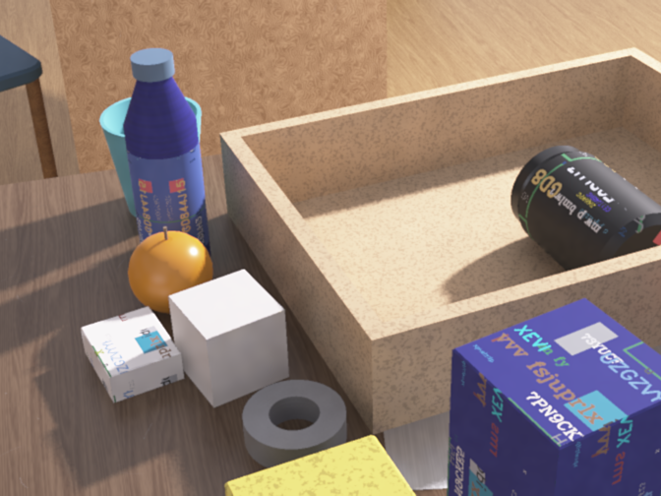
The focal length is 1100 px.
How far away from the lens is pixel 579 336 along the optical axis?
0.45 m

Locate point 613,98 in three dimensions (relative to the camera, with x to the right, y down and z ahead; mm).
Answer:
(262, -138, 1010)

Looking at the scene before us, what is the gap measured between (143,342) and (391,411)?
17.8 cm

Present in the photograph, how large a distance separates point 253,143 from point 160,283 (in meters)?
0.17

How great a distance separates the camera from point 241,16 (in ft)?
6.04

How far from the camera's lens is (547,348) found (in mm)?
443

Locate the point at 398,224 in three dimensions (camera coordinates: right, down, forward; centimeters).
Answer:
(5.6, -1.9, 89.5)

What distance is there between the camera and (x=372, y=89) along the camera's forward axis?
1975 millimetres

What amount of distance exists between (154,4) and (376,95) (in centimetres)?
43.3

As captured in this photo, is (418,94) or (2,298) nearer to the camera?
(2,298)

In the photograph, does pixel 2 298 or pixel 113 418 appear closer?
pixel 113 418

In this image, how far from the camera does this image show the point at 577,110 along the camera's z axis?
1.00 m

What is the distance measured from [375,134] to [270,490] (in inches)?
15.89

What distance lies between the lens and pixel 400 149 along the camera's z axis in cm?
94.6

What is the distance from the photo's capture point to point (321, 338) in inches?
29.50

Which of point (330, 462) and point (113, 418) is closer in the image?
point (330, 462)

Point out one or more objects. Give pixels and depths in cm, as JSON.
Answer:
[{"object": "block", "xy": [230, 337], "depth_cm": 69.6}, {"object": "bottle", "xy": [163, 152], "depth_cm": 79.1}, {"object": "box", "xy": [132, 353], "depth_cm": 73.1}]

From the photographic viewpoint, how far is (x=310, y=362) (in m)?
0.75
